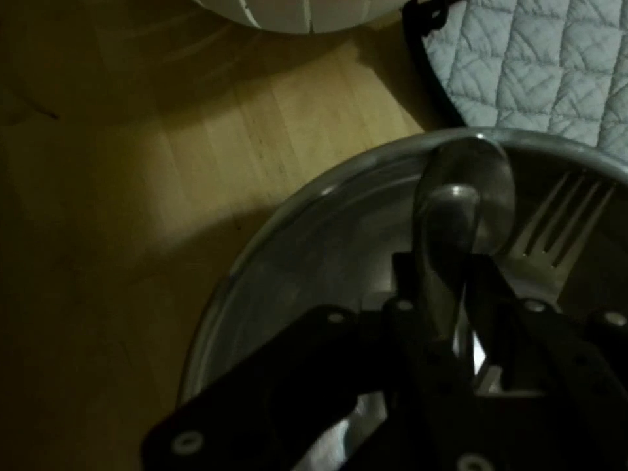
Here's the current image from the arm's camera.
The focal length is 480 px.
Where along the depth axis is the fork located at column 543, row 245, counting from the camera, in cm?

Around 19 centimetres

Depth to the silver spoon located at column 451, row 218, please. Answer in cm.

Around 16 centimetres

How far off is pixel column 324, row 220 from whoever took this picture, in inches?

Around 7 inches

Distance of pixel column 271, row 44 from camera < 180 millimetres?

No

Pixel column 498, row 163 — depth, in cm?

Around 17 centimetres

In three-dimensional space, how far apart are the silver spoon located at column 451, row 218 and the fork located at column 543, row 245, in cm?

Around 6 centimetres

